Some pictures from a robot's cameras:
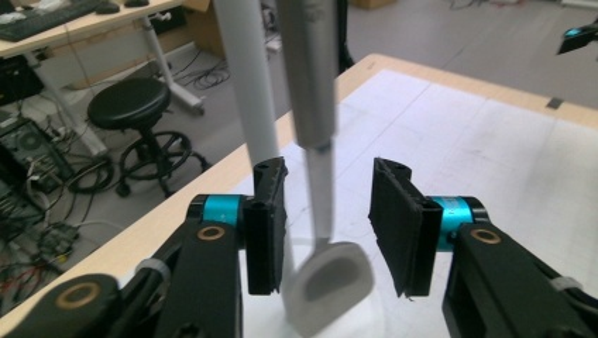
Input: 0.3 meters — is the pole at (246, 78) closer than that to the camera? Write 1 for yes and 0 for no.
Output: 1
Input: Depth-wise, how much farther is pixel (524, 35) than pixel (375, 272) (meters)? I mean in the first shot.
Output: 1.914 meters.
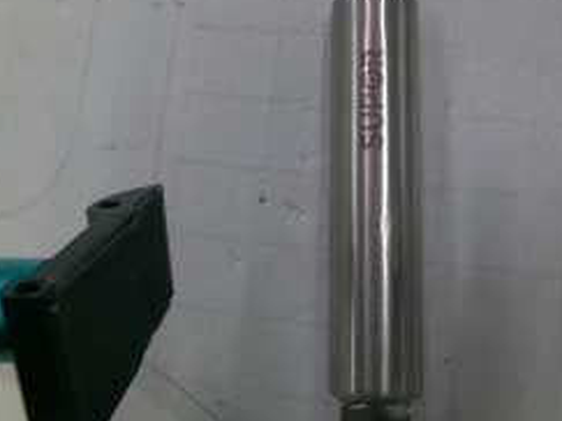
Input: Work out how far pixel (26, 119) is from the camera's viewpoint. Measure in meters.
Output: 0.153 meters.
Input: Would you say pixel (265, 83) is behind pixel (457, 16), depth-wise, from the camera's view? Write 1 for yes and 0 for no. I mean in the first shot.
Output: 0
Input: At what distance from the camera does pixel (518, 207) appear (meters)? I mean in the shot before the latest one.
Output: 0.456 meters.
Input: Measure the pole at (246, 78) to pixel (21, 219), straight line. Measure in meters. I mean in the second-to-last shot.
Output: 1.610 meters.
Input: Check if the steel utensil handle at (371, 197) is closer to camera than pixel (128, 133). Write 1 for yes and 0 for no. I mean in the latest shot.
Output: 1
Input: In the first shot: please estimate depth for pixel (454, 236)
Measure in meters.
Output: 0.078 meters.
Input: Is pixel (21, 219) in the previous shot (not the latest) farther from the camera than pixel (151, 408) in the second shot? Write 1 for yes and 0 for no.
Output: 1
